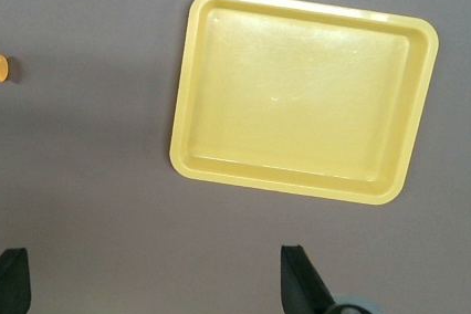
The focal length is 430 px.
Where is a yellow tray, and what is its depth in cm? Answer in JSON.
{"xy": [300, 100], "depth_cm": 61.0}
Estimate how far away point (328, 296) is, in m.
0.115
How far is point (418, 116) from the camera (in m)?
0.587
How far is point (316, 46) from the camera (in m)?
0.595
